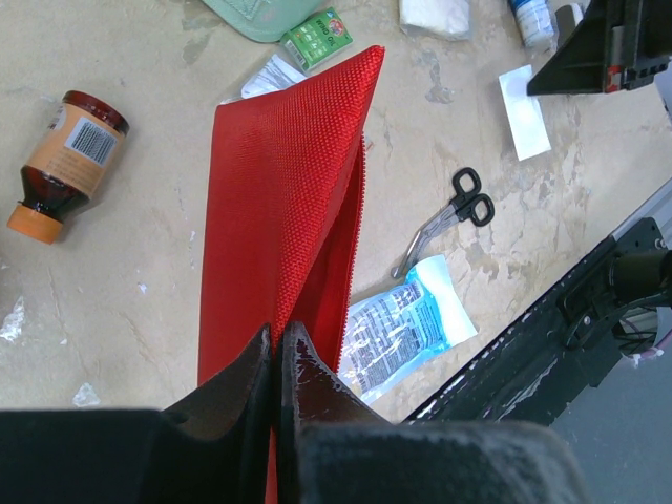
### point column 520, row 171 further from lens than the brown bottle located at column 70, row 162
yes

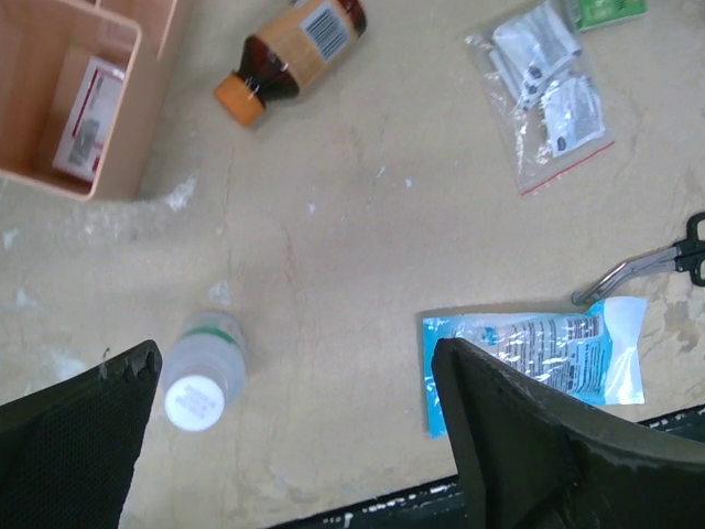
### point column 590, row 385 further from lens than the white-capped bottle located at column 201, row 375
yes

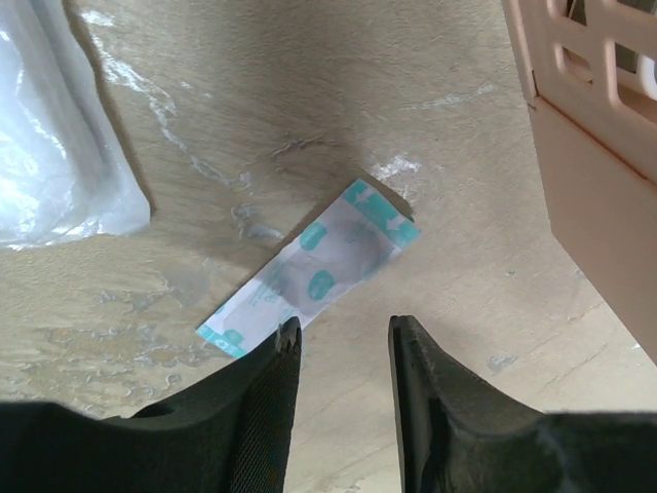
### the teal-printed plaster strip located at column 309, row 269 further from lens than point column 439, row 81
yes

